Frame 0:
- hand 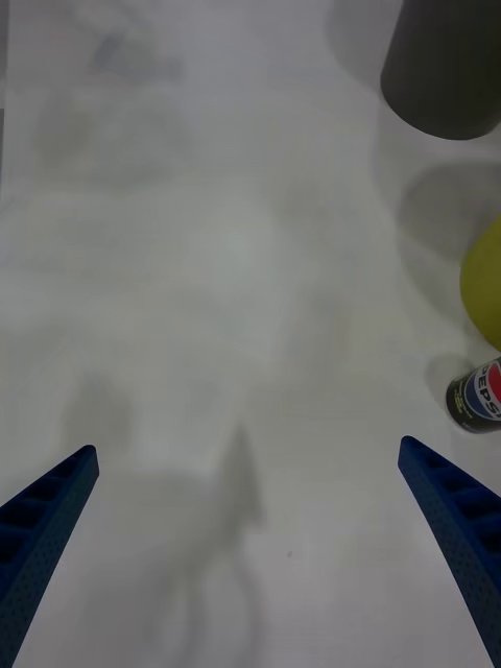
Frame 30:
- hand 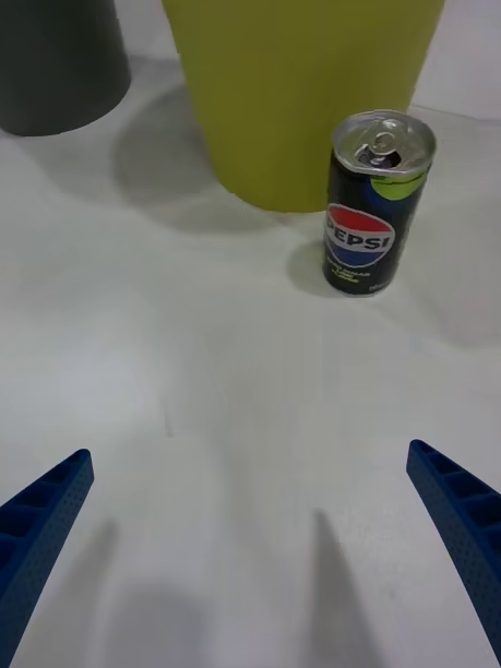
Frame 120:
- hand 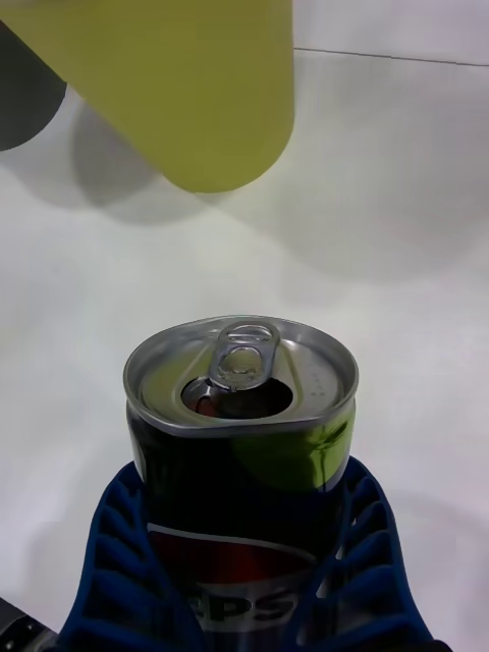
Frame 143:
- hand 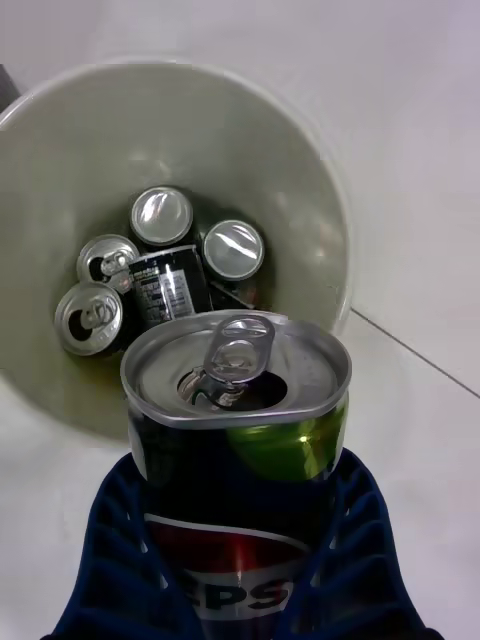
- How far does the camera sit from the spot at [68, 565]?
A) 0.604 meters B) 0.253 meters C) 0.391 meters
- C
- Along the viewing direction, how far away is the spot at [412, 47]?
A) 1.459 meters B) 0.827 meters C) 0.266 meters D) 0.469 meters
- D
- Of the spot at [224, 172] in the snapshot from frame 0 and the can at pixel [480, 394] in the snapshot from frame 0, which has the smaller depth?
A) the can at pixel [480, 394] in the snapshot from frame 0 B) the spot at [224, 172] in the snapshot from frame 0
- A
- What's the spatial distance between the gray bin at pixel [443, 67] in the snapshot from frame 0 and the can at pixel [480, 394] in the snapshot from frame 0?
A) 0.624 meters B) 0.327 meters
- B
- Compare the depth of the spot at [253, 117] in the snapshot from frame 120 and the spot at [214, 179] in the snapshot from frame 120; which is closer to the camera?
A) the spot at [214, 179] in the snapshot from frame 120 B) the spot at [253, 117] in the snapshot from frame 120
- B
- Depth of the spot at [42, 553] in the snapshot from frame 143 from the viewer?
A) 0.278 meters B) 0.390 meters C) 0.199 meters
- B
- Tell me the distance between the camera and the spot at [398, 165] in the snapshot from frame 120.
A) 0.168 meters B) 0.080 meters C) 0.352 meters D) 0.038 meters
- C
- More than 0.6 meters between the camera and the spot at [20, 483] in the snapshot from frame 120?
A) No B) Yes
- A
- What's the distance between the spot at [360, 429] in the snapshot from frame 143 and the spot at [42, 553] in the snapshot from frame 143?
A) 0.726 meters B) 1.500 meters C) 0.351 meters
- C
